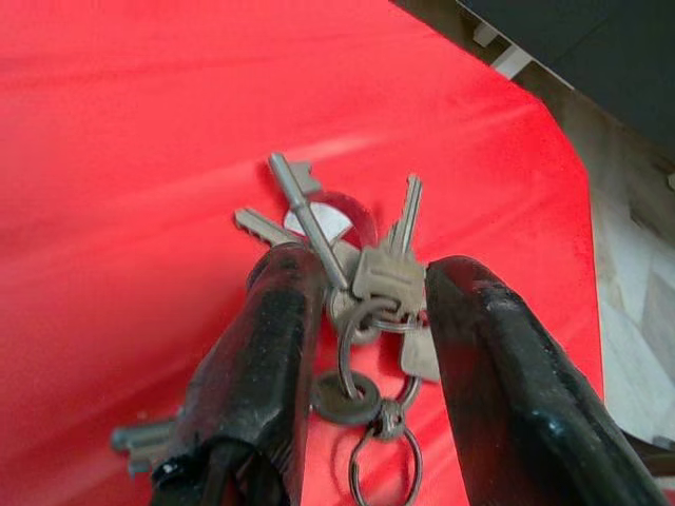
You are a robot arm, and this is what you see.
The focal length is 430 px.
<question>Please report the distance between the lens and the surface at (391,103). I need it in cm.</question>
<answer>17.7 cm</answer>
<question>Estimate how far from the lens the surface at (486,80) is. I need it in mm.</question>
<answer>215 mm</answer>
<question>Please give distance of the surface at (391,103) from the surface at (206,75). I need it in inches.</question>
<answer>3.0 in</answer>
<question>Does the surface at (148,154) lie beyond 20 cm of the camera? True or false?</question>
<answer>False</answer>
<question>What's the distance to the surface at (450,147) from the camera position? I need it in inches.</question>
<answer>7.3 in</answer>
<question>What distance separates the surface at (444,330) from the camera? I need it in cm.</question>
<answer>8.7 cm</answer>
